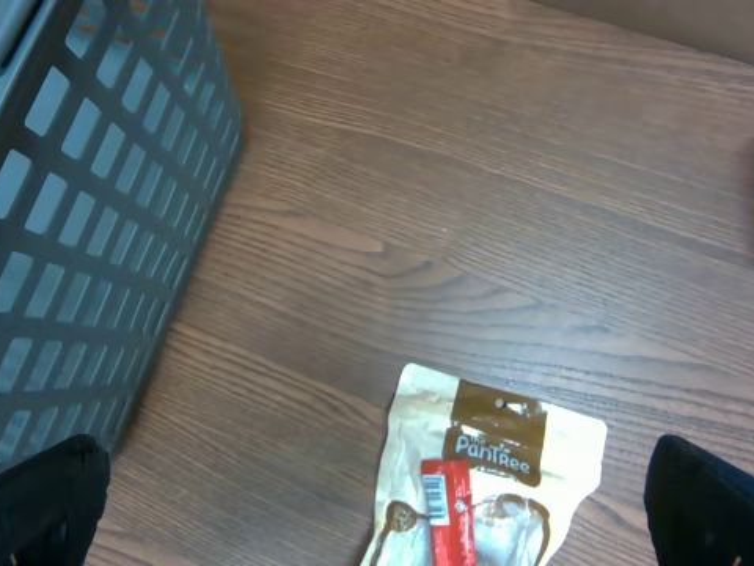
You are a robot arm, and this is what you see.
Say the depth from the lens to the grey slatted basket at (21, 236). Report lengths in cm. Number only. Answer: 20.3
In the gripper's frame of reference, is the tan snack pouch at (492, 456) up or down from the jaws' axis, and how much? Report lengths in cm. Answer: down: 19.5
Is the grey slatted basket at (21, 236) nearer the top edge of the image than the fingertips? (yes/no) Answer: yes
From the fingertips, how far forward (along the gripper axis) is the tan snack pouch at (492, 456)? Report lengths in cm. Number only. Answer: 19.9
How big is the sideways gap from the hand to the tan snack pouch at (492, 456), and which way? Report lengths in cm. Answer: right: 8.8
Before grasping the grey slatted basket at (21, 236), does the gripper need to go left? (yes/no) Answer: yes
